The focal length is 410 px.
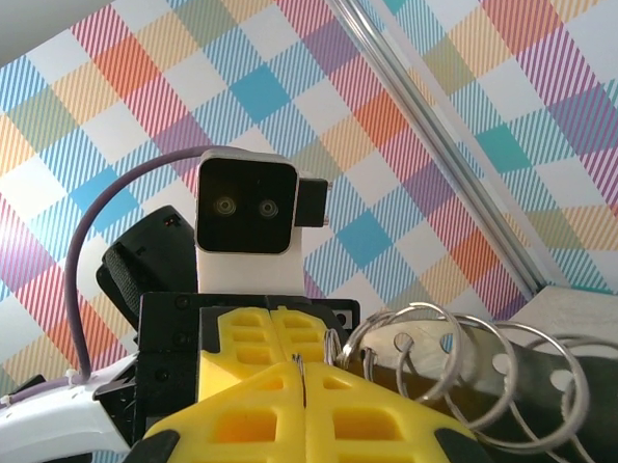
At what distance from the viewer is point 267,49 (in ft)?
2.577

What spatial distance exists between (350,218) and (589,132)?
0.407 meters

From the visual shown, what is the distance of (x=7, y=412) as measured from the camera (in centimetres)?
35.0

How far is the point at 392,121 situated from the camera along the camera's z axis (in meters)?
0.836

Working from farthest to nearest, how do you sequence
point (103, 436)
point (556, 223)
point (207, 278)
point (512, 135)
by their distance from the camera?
point (556, 223) > point (512, 135) > point (103, 436) > point (207, 278)

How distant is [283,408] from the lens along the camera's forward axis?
2.75 inches

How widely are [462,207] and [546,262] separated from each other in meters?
0.194

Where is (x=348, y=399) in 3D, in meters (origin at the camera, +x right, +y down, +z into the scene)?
(0.007, 0.030, 0.072)

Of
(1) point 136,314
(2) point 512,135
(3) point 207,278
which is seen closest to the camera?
(3) point 207,278

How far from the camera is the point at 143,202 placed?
73.4 centimetres

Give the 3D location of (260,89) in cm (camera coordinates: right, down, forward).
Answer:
(-9.4, -27.3, 78.2)

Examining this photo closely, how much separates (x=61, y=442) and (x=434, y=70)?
760 millimetres

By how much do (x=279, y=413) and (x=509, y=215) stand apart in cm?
87.0

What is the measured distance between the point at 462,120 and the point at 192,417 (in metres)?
0.805

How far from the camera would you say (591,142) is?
1.885 feet

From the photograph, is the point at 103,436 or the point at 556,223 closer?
the point at 103,436

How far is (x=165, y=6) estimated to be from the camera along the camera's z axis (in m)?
0.745

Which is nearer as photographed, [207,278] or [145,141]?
[207,278]

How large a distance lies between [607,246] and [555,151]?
185mm

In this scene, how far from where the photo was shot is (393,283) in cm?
83.0

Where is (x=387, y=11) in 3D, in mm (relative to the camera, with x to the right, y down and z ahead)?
(145, -404, 748)

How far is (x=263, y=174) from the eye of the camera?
0.172 metres

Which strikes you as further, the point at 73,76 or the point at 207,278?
the point at 73,76
